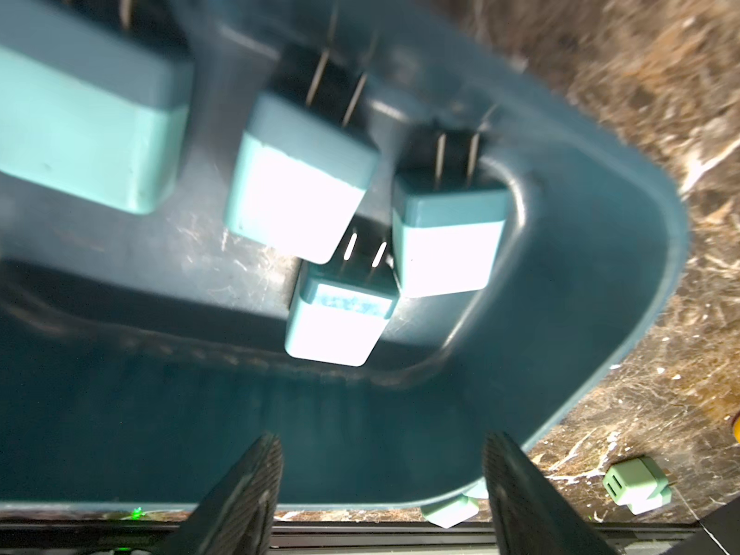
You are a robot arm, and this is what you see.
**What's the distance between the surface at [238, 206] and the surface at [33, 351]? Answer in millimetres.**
Best guess: 110 mm.

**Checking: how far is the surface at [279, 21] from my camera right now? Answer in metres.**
Approximately 0.097 m.

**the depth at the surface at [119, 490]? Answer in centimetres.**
The surface at [119, 490] sits about 11.6 cm away.

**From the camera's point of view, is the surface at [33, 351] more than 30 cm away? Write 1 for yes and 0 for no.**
0

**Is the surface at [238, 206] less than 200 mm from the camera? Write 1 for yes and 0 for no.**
1

